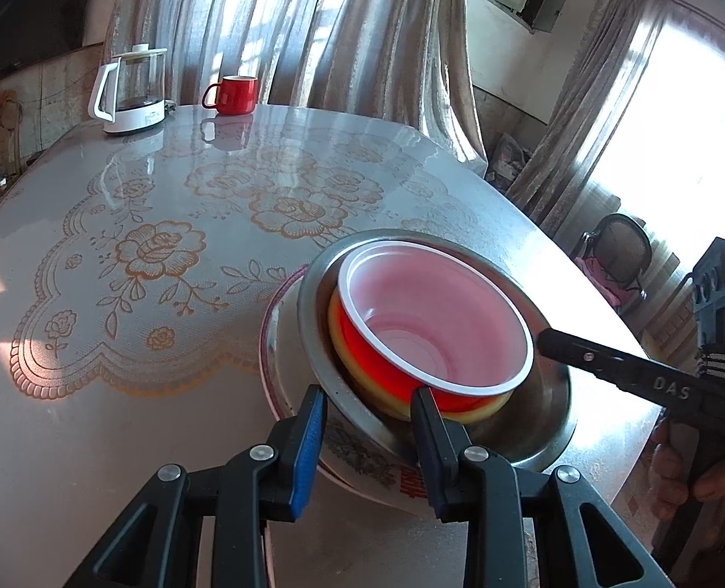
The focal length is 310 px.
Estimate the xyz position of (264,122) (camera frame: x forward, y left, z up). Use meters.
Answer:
(0.559, 0.205, 0.360)

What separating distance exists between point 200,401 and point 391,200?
351 mm

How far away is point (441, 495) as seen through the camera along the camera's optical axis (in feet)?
0.212

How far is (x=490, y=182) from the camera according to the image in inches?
95.52

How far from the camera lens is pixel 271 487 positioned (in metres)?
0.065

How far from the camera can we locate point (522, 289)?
0.693 ft

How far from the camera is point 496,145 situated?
2.405m

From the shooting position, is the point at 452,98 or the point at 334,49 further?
the point at 452,98

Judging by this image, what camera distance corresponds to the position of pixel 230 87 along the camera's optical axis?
515 millimetres

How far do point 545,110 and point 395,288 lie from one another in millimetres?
2908

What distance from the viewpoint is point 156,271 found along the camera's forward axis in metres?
0.220

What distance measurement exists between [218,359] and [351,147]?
49.5cm

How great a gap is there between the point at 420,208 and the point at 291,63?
1.593 metres

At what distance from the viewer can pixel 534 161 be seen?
2.039 metres

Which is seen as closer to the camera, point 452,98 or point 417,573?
point 417,573

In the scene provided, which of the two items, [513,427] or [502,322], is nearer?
[513,427]

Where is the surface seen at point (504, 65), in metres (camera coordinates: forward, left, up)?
(1.860, -1.138, 1.906)

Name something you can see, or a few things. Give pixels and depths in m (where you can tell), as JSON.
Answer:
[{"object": "lace-patterned tablecloth", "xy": [142, 261]}, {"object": "white flowered plate", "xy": [365, 456]}, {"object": "chair", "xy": [620, 257], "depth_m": 1.567}, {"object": "red mug", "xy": [233, 93], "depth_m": 0.527}, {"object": "yellow bowl", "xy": [365, 378], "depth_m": 0.121}, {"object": "steel bowl", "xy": [538, 414], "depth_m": 0.153}]
